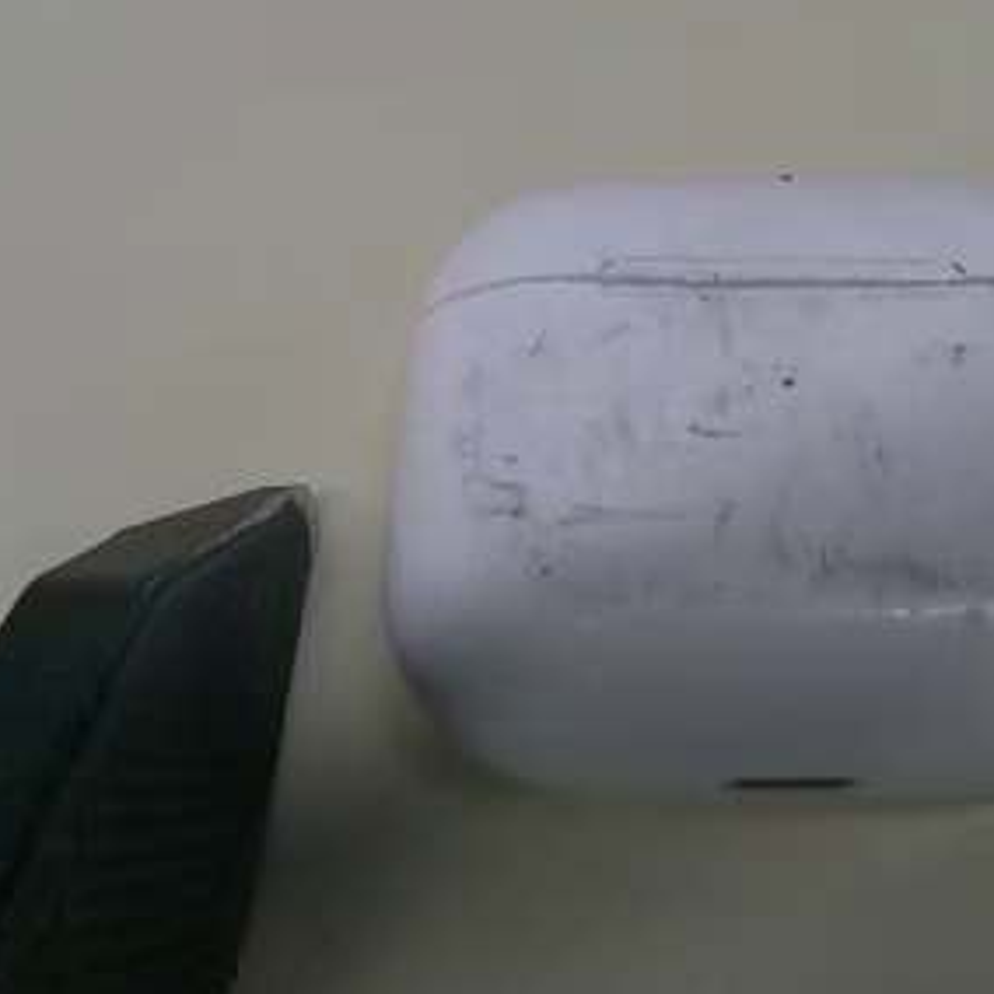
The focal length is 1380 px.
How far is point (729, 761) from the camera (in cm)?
8.2
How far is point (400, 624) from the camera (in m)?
0.085
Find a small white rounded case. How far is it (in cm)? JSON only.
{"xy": [782, 498], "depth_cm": 8.2}
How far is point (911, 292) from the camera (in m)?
0.089
